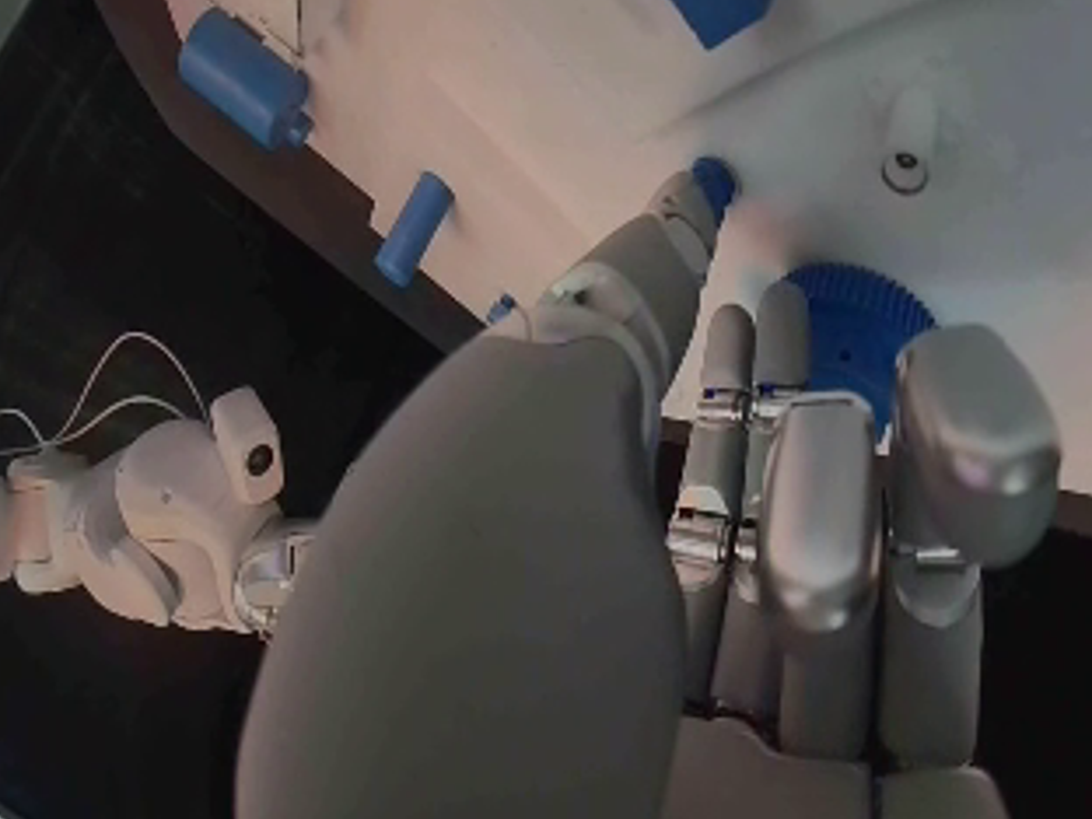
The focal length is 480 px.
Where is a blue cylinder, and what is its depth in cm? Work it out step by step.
Pixel: (425, 208)
Edges: (387, 279), (442, 178)
Apparent span = √((442 - 387)² + (279 - 178)²) = 115 px
Physical span ≈ 3.8 cm
Distance = focal length · physical span / apparent span = 480 · 3.8 / 115 = 15.9 cm
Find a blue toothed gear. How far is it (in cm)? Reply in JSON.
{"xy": [862, 320], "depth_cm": 12.2}
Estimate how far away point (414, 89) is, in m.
0.147
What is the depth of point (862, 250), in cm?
11.9
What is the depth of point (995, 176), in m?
0.080
